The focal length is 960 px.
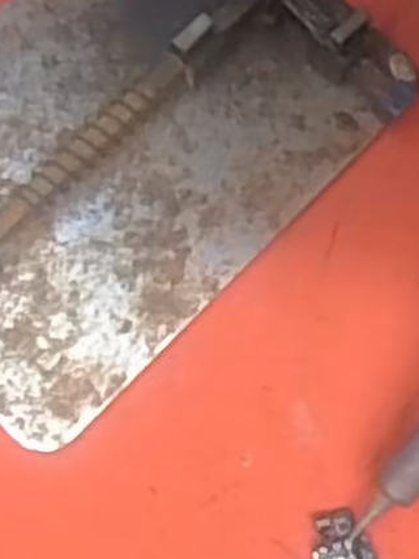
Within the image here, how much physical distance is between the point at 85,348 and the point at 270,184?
0.173ft

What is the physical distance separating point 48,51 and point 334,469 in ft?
0.357

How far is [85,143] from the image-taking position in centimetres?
19.8

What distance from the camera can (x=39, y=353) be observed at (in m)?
0.197

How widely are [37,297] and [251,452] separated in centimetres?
5.5

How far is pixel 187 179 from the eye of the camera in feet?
0.676

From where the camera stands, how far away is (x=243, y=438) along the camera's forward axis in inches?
7.88

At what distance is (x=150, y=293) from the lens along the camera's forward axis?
0.201 metres

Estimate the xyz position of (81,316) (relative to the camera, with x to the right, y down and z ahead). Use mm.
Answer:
(-27, 8, 199)

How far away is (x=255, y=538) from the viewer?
19.6cm

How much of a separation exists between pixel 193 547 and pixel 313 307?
56 mm

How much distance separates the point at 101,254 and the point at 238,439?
0.158 ft

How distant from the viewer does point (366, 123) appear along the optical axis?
0.210m

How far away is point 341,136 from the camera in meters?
0.209

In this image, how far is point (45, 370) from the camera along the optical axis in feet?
0.646

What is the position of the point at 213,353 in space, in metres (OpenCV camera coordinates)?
(0.001, 0.015, 0.203)

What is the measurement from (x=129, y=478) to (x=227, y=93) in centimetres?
8.5

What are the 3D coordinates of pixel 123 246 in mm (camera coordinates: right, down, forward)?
(-18, -7, 203)
